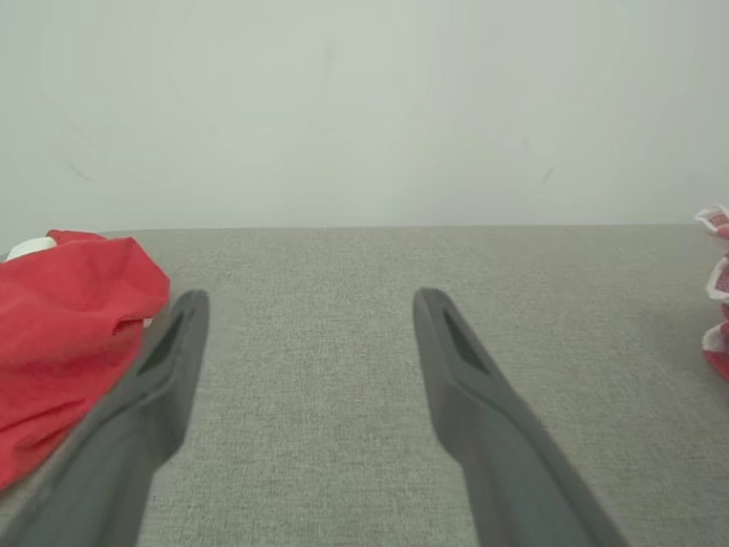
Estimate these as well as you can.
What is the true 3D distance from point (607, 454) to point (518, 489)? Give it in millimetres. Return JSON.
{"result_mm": 207}
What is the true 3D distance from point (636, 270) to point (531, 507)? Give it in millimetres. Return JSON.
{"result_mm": 384}
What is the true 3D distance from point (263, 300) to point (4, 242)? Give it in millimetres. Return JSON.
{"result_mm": 523}
